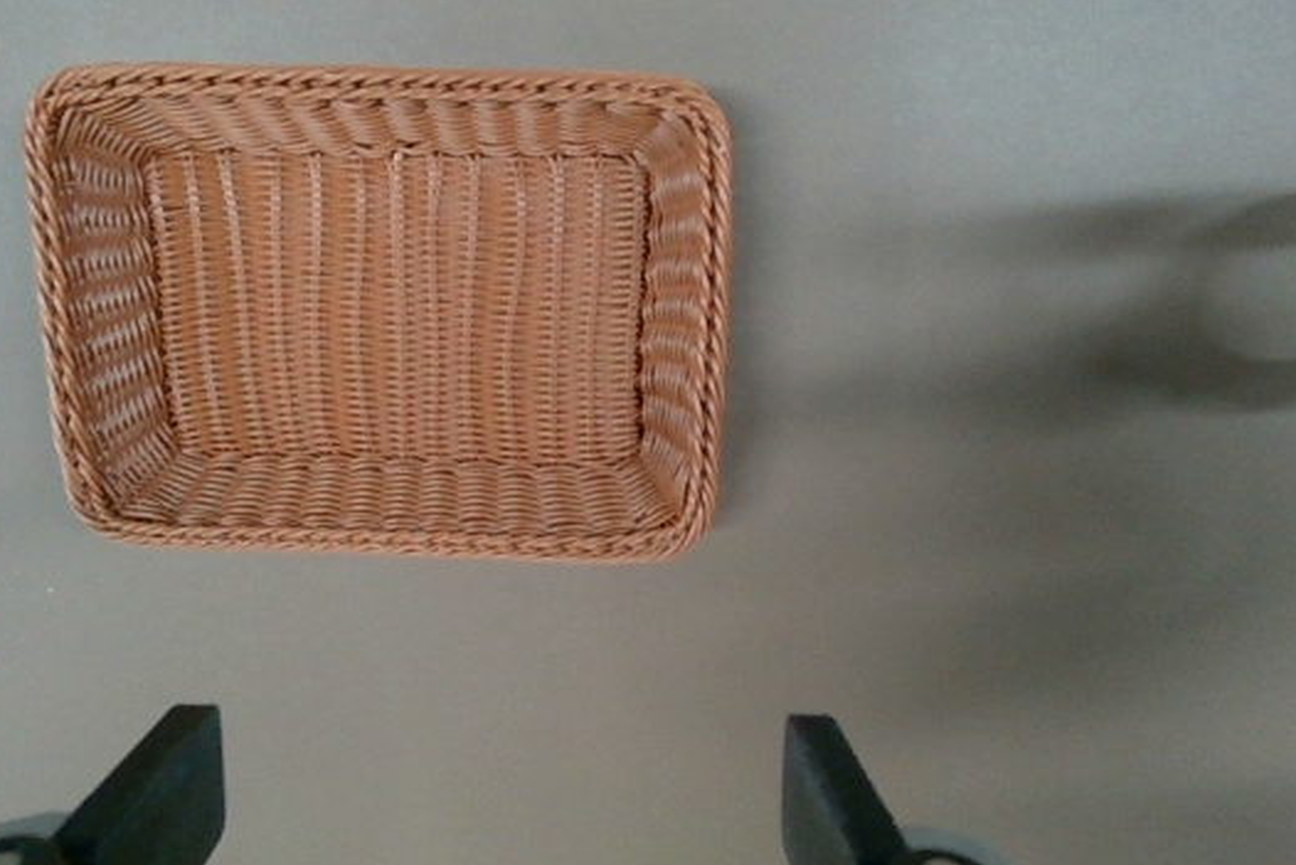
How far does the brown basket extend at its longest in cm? 34.5 cm
